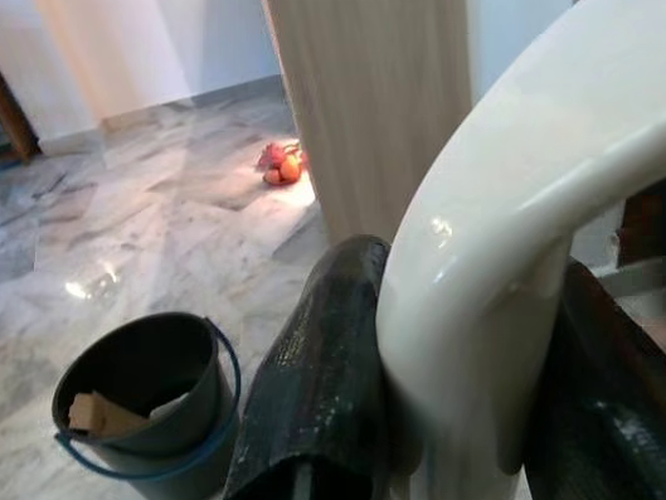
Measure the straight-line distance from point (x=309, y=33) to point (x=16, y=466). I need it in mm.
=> Somewhere around 1090 mm.
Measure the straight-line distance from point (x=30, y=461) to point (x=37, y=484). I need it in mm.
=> Somewhere around 70 mm.
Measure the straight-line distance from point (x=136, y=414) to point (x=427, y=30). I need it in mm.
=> Somewhere around 992 mm.
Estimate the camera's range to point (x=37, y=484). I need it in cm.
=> Roughly 104.5 cm.
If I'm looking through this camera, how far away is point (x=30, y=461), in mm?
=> Approximately 1096 mm.
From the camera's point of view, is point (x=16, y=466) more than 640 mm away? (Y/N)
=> Y
